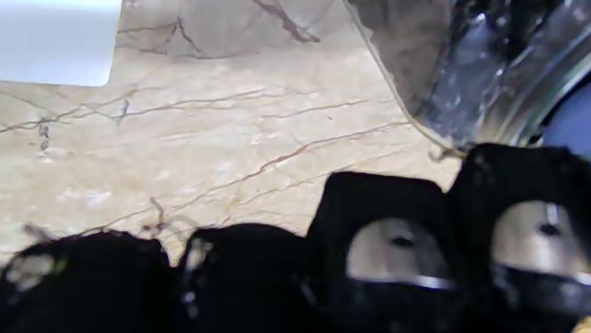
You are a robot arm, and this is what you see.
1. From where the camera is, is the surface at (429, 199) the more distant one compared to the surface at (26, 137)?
No
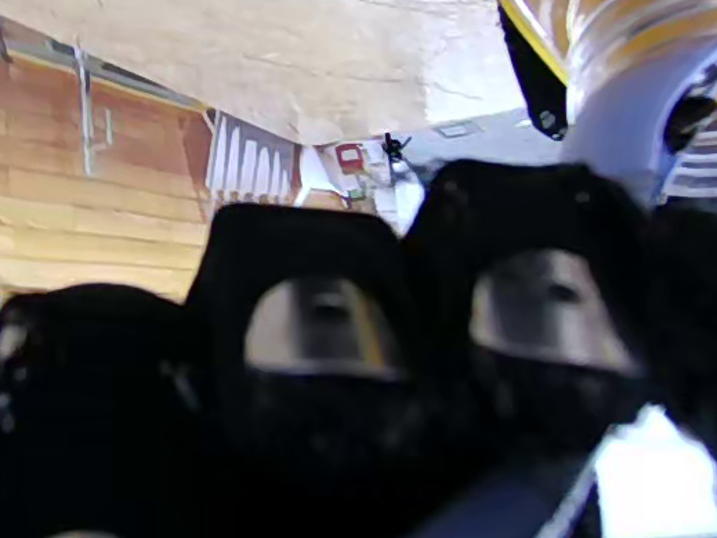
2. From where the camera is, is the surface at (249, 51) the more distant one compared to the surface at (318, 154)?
No
